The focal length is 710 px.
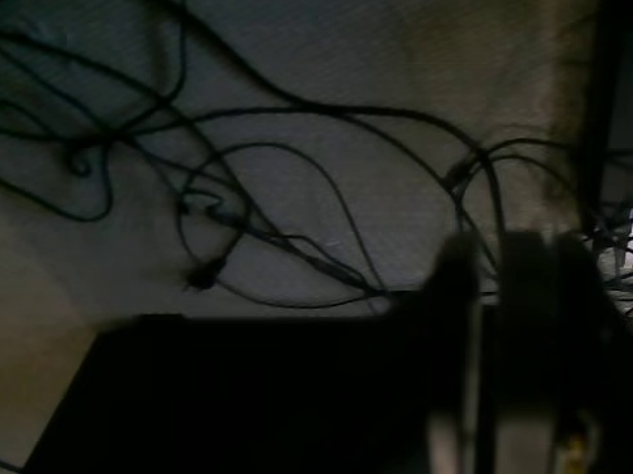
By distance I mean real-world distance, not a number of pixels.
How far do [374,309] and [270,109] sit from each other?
9.86 inches

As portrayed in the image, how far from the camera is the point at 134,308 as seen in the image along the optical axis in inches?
35.41

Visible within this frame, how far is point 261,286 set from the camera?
837mm

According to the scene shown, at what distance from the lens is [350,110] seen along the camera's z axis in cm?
69.3

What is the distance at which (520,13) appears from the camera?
604mm

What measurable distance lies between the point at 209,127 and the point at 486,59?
27.1cm

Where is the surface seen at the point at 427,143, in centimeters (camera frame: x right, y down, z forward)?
(10.8, -8.9, 69.2)

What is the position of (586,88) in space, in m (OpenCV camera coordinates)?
(0.239, -0.135, 0.621)

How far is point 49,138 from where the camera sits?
790mm

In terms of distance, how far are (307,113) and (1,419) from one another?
26.14 inches

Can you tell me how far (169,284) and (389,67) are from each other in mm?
368

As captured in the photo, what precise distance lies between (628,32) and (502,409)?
56.5 cm

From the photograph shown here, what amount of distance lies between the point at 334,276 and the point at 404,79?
9.58 inches

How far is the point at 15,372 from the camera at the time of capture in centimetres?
100.9

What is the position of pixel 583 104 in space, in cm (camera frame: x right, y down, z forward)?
(24.1, -12.3, 63.1)

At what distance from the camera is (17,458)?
44.34 inches

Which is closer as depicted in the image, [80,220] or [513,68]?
[513,68]

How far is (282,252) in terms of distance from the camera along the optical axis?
31.64 inches

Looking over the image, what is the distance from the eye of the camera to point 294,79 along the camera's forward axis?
68.9 cm
